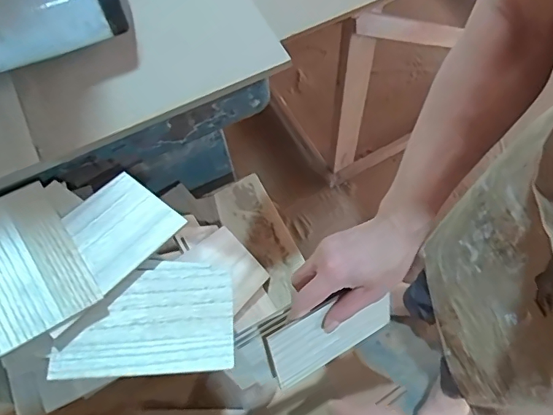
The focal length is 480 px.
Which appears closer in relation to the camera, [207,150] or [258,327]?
[258,327]

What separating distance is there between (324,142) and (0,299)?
111.5cm

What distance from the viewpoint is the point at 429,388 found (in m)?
1.176

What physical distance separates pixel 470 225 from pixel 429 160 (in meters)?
0.330

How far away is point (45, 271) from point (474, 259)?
0.599 metres

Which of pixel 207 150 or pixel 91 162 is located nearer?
pixel 91 162

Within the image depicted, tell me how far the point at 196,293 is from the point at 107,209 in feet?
0.427

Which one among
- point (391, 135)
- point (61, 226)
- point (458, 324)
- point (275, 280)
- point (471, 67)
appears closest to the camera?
point (471, 67)

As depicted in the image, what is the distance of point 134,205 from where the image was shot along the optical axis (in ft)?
1.662

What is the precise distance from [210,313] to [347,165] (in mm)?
1010

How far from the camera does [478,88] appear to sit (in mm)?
414

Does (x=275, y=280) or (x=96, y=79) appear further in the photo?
(x=275, y=280)

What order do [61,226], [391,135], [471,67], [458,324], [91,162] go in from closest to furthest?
[471,67] → [61,226] → [91,162] → [458,324] → [391,135]

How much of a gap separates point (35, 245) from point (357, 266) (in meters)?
0.313

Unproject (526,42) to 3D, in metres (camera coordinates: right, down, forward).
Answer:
(0.212, -0.140, 0.393)

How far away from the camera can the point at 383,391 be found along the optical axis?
542 millimetres

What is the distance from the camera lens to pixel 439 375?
118.6 centimetres

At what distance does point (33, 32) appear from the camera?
524mm

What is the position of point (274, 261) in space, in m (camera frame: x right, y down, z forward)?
(-0.002, 0.078, 0.697)

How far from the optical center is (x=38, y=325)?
0.428 m

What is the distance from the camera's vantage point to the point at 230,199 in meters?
0.737

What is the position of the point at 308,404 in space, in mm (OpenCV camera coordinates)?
(38, 235, 568)

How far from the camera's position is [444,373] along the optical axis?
3.712 feet
